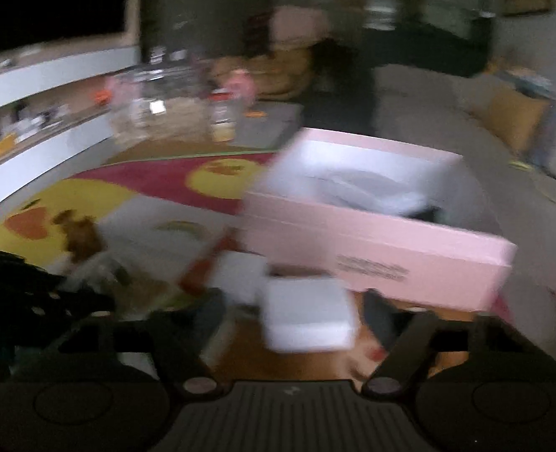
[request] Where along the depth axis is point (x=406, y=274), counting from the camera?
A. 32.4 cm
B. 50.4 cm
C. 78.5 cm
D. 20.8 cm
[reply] D
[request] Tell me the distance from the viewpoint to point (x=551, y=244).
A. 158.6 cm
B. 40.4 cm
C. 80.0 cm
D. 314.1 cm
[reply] B
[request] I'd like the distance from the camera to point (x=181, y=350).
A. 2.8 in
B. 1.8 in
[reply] A
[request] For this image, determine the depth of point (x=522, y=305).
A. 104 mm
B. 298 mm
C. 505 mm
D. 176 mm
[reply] B
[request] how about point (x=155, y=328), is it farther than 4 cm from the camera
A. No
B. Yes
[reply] B
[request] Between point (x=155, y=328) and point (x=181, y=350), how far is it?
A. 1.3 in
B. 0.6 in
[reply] B
